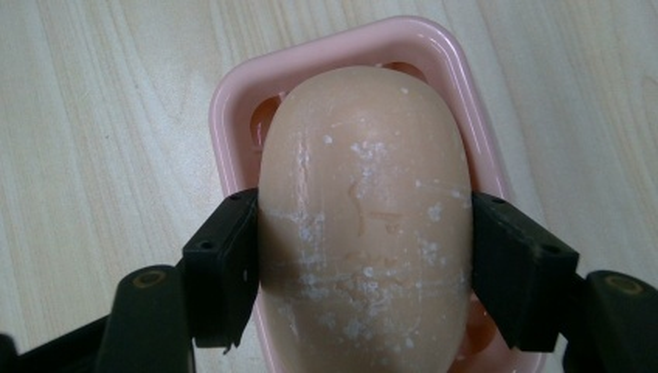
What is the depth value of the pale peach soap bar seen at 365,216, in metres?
0.074 m.
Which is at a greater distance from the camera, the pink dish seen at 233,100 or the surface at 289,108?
The pink dish seen at 233,100.
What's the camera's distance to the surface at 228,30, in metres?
0.146 m.
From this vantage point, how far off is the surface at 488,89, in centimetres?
13.5 cm.
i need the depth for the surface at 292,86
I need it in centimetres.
11.2 cm.
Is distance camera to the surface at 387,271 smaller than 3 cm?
No.
